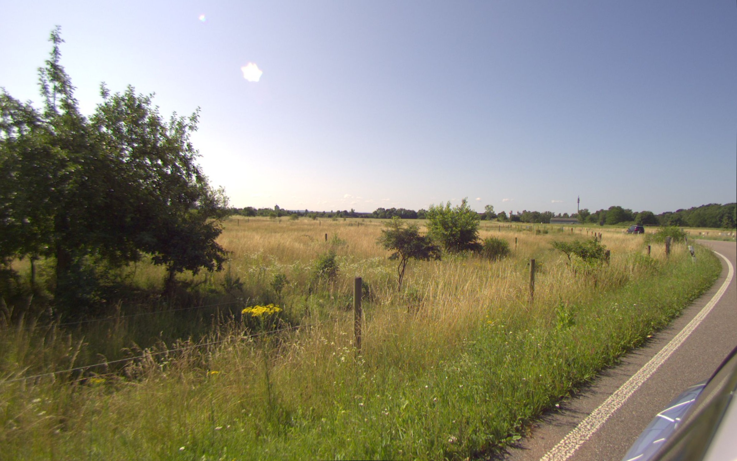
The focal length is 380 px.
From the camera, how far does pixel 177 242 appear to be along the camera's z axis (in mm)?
9231

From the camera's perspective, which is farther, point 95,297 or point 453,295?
point 453,295

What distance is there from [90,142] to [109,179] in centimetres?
82

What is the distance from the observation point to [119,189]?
28.5ft

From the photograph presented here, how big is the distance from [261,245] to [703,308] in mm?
16094

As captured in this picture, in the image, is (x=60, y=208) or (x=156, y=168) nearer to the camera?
(x=60, y=208)

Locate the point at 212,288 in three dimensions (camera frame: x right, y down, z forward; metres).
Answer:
(-5.11, 2.04, 12.92)

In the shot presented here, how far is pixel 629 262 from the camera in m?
14.0

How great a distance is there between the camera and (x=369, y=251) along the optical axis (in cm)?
1842

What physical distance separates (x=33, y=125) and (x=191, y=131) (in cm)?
325

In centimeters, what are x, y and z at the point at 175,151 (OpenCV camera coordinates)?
(-537, -204, 1088)

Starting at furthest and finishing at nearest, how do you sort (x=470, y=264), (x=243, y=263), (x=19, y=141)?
(x=470, y=264)
(x=243, y=263)
(x=19, y=141)

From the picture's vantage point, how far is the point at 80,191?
7734 millimetres

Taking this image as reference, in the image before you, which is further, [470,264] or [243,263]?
[470,264]

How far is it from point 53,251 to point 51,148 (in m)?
4.26

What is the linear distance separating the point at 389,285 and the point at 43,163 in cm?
972

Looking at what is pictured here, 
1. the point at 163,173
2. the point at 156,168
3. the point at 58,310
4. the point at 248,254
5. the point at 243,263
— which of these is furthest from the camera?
the point at 248,254

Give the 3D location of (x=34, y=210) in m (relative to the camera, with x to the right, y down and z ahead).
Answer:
(-7.28, -0.34, 8.42)

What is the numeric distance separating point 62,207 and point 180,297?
3731 mm

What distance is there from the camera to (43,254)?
34.8 feet

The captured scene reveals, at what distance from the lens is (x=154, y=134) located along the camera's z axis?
9.73 m

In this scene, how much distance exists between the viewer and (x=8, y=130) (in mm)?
8671

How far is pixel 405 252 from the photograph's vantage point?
12.1 meters
